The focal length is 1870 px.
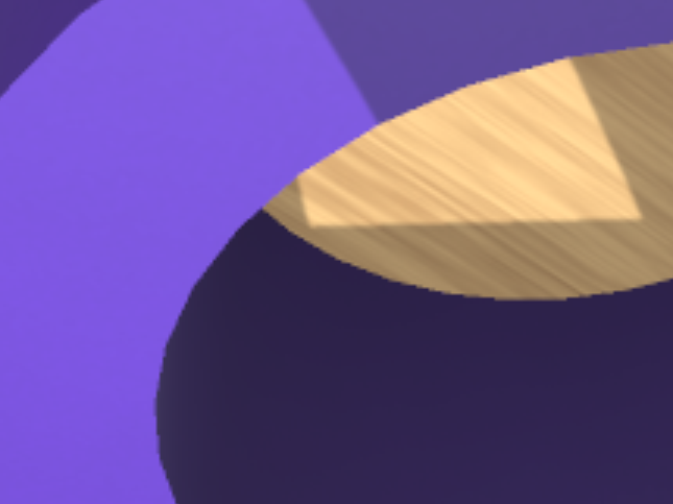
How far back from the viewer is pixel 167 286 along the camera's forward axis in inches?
5.22

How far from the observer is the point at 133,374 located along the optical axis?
0.457 feet

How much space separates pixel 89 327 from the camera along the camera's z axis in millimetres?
135

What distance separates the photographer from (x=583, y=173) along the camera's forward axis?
0.632 feet

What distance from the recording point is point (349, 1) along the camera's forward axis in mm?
115
